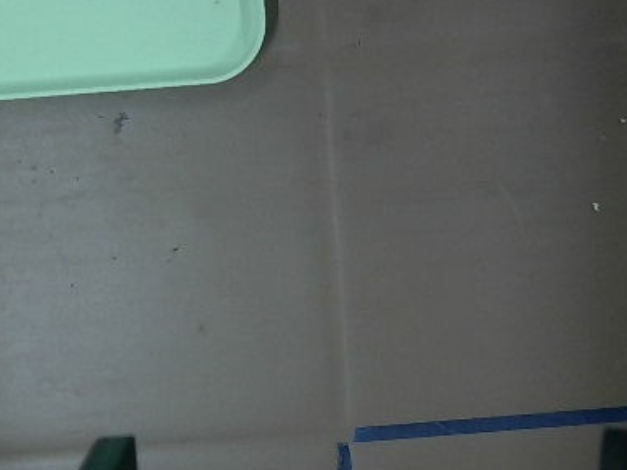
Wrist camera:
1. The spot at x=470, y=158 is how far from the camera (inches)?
Roughly 17.5 in
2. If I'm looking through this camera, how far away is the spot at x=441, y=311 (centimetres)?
Roughly 46.8 cm
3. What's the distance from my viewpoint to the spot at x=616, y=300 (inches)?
Roughly 18.5 in
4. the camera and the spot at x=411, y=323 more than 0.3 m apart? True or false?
True
